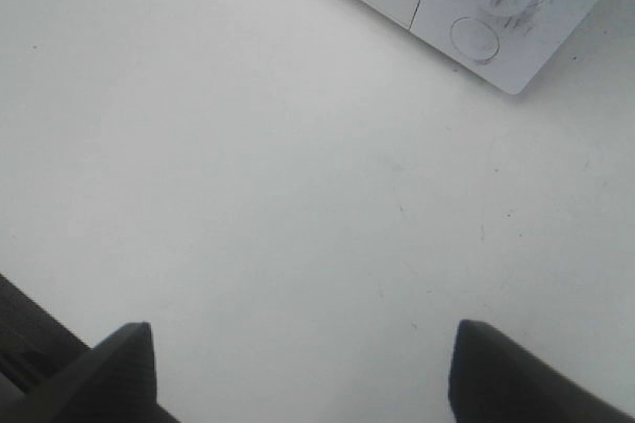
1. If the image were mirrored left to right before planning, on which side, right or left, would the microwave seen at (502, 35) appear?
left
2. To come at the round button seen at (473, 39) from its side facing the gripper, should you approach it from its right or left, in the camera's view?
left
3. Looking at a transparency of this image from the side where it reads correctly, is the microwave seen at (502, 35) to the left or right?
right
